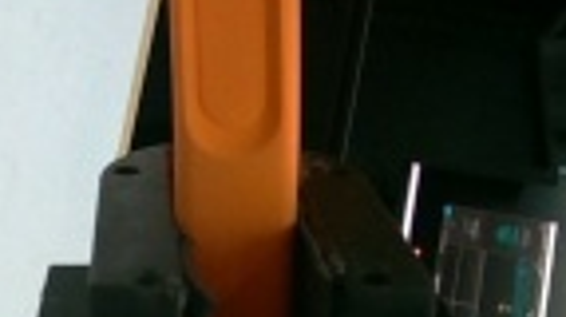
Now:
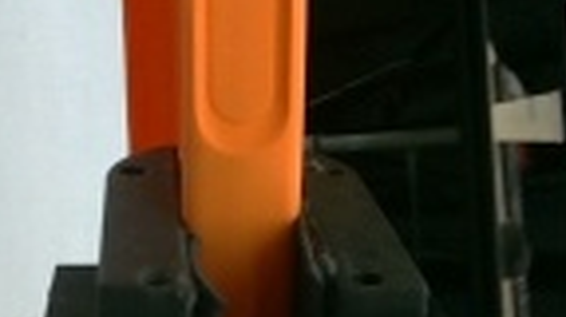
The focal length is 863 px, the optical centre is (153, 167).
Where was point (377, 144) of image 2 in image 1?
hidden
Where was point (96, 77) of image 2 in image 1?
[29, 154]
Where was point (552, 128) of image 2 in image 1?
hidden
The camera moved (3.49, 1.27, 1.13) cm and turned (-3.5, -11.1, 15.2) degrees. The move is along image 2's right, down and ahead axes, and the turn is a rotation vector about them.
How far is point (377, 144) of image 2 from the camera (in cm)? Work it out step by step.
Match in image 1: hidden, so can't triangulate
Depth ≈ 161.0 cm
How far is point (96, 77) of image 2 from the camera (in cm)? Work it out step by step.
Match in image 1: (29, 154)
Lens distortion: small
With the camera's turn undone = (29, 154) rotated by (3.5, 11.1, -15.2) degrees = (189, 113)
Disparity in x = 189 - 96 = 93 px
Pixels from centre = 189 - 153 = 36 px
Depth = (focal length · move right - pixels from centre · move ahead) / disparity = (863 · 3.49 - 36 · 1.13) / 93 = (3011.87 - 40.68) / 93 = 2971.19 / 93 = 31.9 cm
